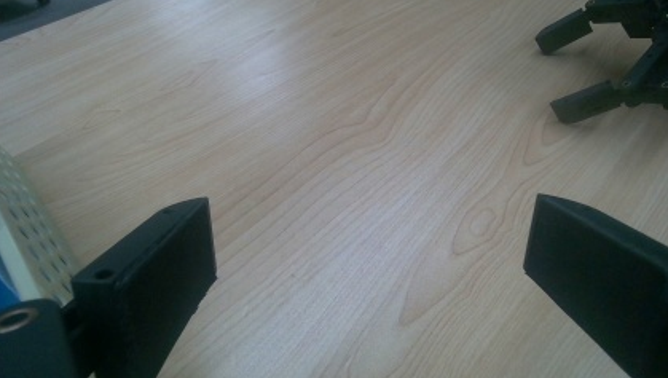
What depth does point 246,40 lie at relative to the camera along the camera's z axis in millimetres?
353

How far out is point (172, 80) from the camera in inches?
12.52

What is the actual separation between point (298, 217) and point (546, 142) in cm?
20.1

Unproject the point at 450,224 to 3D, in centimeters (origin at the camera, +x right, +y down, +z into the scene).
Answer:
(7.7, 2.3, 22.9)

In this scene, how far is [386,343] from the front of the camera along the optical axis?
188 millimetres

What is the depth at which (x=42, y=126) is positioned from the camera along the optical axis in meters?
0.29

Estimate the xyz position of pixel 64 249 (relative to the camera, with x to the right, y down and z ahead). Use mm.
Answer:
(-159, 36, 202)

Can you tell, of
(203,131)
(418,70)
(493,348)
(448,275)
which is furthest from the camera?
(418,70)

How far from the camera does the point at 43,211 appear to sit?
226 millimetres

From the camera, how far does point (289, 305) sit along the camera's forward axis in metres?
0.20

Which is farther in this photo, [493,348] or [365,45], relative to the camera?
[365,45]

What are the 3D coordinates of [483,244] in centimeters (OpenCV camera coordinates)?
(9.6, 3.6, 22.0)

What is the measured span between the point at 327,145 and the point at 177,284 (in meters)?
0.20

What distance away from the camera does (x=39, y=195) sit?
246 mm

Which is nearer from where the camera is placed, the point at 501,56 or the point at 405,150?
the point at 405,150

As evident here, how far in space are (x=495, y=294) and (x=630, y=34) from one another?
0.892 ft

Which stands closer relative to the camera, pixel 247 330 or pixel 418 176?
pixel 247 330

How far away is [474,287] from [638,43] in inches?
13.03

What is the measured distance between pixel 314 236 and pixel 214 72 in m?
0.20

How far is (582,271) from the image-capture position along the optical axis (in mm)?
77

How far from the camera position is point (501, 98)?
299 mm

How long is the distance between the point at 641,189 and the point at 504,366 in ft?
0.56

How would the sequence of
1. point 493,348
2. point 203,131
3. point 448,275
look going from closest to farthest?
1. point 493,348
2. point 448,275
3. point 203,131
